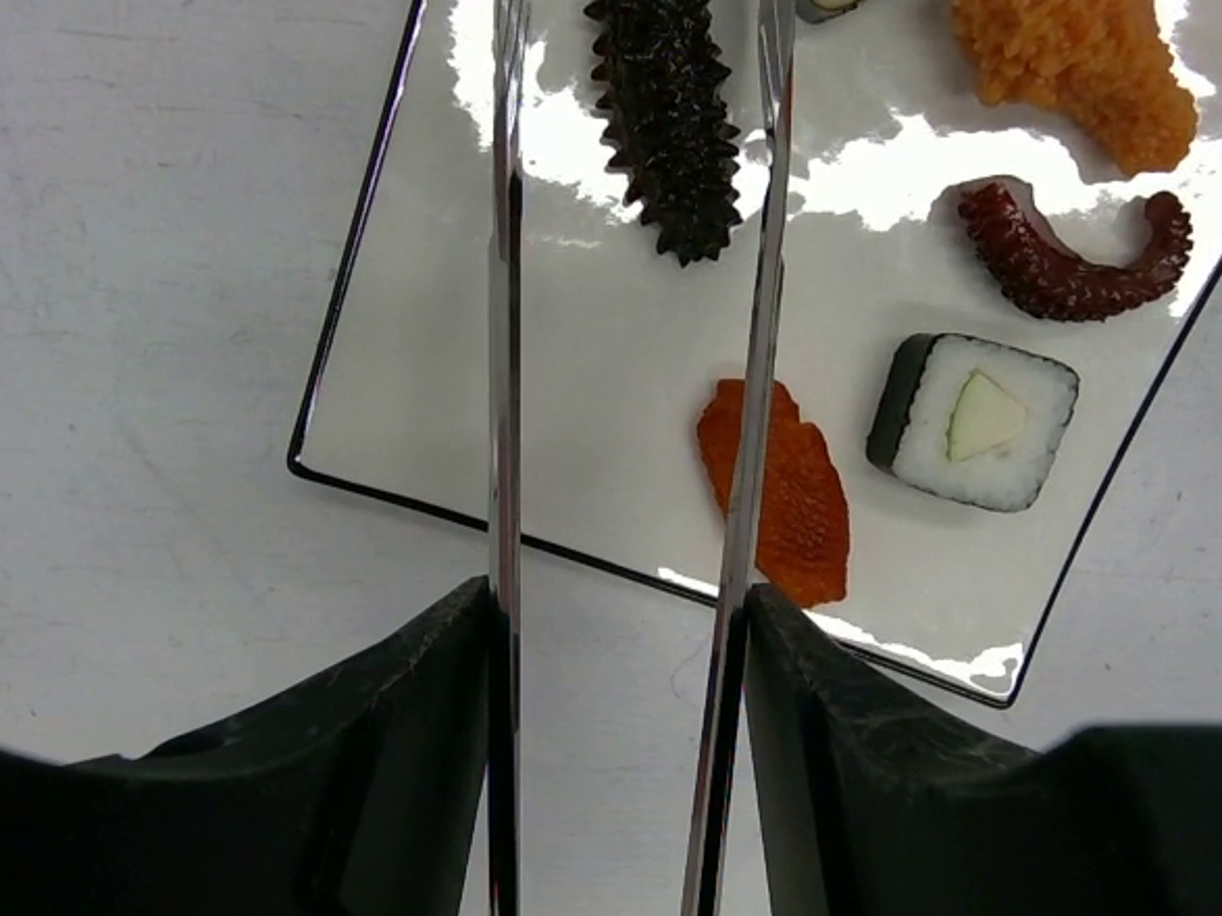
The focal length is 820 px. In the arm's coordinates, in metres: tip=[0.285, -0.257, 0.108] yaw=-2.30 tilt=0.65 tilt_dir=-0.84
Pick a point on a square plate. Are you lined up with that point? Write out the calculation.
Square plate: at (631, 334)
Going straight down, the gripper lands at: (609, 499)
Offset right in the picture ≈ 0.007 m
Offset up in the picture ≈ 0.045 m
Picture right, in the arm's axes = (cos(yaw), sin(yaw)) = (cos(-2.30), sin(-2.30)) = (-0.666, -0.746)
Picture up, in the arm's axes = (-sin(yaw), cos(yaw)) = (0.746, -0.666)
Move = offset right × picture right + offset up × picture up = 0.007 × (-0.666, -0.746) + 0.045 × (0.746, -0.666) = (0.029, -0.035) m
New position = tip + move = (0.285, -0.257) + (0.029, -0.035) = (0.314, -0.292) m
Length of the move = √(0.029² + (-0.035)²) = 0.045 m
Lined up (within 0.02 m)? 0.045 ≥ 0.02, so no
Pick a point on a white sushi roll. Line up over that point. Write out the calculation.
White sushi roll: at (973, 415)
Going straight down, the gripper lands at: (609, 499)
Offset right in the picture ≈ 0.091 m
Offset up in the picture ≈ 0.025 m
Picture right, in the arm's axes = (cos(yaw), sin(yaw)) = (cos(-2.30), sin(-2.30)) = (-0.666, -0.746)
Picture up, in the arm's axes = (-sin(yaw), cos(yaw)) = (0.746, -0.666)
Move = offset right × picture right + offset up × picture up = 0.091 × (-0.666, -0.746) + 0.025 × (0.746, -0.666) = (-0.042, -0.085) m
New position = tip + move = (0.285, -0.257) + (-0.042, -0.085) = (0.243, -0.342) m
Length of the move = √((-0.042)² + (-0.085)²) = 0.095 m
Already lined up (within 0.02 m)? 0.095 ≥ 0.02, so no
